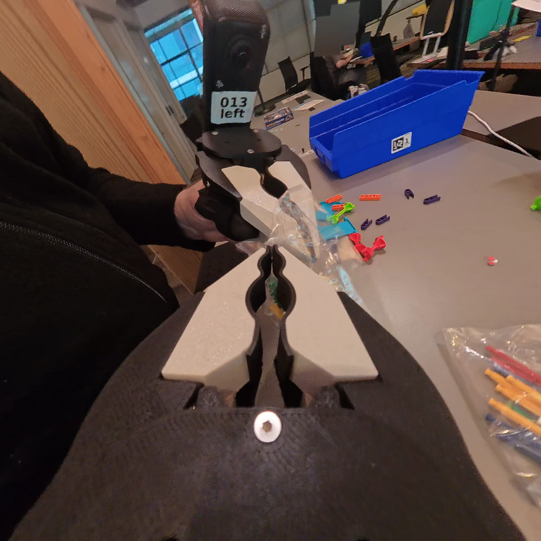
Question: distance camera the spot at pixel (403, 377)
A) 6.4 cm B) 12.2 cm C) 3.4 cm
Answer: A

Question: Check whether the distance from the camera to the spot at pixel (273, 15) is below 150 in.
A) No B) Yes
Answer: A

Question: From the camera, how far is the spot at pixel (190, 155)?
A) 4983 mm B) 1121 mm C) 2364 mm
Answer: A

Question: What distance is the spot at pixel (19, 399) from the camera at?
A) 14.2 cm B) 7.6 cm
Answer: A

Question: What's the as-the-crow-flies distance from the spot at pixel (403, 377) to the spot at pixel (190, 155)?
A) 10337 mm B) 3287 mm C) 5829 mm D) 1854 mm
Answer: C

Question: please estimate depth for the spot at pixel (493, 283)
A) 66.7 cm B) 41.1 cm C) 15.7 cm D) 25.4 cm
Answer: D

